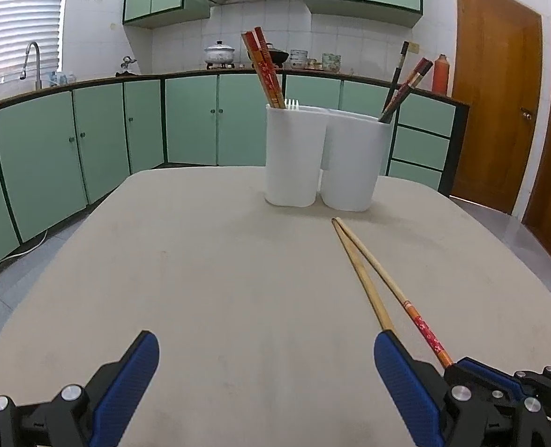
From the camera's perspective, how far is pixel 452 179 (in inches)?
65.36

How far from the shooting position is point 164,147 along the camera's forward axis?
2162 millimetres

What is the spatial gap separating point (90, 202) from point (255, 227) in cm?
156.7

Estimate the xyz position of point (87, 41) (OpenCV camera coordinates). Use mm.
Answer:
(-1433, -1498, 1561)

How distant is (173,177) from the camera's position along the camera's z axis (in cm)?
45.4

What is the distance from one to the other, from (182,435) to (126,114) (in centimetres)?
198.4

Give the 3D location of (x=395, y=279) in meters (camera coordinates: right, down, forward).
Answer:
(0.109, 0.048, 0.240)

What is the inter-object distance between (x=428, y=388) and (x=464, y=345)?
0.476ft

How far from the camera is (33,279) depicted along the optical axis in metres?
0.898

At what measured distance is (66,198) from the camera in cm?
126.9

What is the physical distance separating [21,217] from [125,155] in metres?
0.861

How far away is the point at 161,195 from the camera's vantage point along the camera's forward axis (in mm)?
380

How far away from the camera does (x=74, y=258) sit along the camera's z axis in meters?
0.238

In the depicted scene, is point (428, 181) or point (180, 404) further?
point (428, 181)

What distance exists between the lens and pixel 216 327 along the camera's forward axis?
181 millimetres

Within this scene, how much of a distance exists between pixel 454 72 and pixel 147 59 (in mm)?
2749

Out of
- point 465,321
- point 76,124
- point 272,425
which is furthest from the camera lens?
point 76,124

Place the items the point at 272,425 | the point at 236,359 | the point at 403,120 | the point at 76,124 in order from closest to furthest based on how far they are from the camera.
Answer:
the point at 272,425 < the point at 236,359 < the point at 76,124 < the point at 403,120

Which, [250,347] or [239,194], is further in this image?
[239,194]

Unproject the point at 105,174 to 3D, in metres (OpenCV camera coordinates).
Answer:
(-1.042, -0.330, 1.543)

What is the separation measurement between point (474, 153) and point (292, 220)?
2.443 m

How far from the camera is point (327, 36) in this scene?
1959mm
